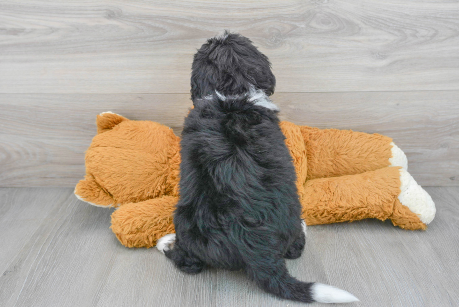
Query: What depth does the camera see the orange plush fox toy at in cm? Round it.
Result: 83 centimeters.
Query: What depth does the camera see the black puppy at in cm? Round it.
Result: 63 centimeters.
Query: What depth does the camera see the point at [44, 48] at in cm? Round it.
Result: 84 centimeters.
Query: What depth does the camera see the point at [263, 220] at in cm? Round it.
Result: 62 centimeters.
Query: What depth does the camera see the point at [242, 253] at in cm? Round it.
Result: 62 centimeters.
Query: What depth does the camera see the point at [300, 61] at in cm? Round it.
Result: 83 centimeters.
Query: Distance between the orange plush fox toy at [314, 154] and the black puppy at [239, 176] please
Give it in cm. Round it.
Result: 24 centimeters.
